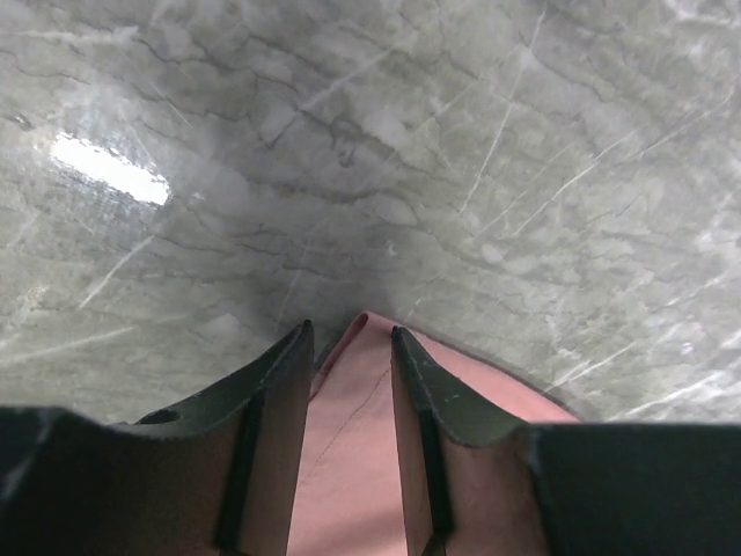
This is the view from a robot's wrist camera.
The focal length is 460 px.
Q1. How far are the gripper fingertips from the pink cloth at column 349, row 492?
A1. 9.0 centimetres

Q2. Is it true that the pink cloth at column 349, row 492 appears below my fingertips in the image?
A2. yes

